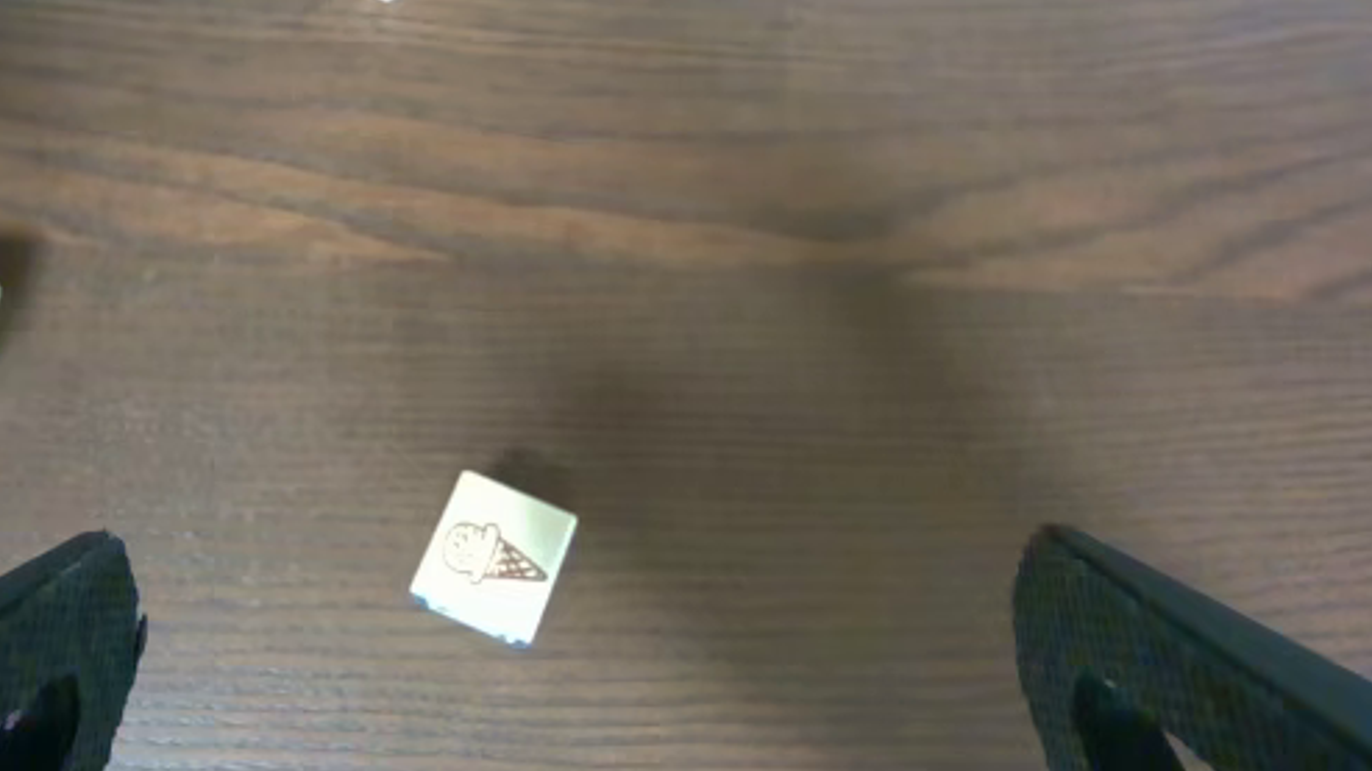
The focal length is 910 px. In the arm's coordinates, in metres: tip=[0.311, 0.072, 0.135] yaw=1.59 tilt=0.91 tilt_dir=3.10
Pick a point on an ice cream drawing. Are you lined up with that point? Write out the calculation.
Ice cream drawing: pixel (480, 555)
Going straight down, the gripper lands at: (514, 682)
Gap right in the image ≈ -0.011 m
Gap up in the image ≈ 0.025 m
Image right, in the arm's axes = (cos(yaw), sin(yaw)) = (cos(1.59), sin(1.59)) = (-0.019, 1.000)
Image up, in the arm's axes = (-sin(yaw), cos(yaw)) = (-1.000, -0.019)
Move = gap right × image right + gap up × image up = -0.011 × (-0.019, 1.000) + 0.025 × (-1.000, -0.019) = (-0.025, -0.011) m
Goal = tip + move = (0.311, 0.072) + (-0.025, -0.011) = (0.286, 0.061) m
Distance to move = √((-0.025)² + (-0.011)²) = 0.027 m
Lined up (within 0.02 m)? 0.027 ≥ 0.02, so no
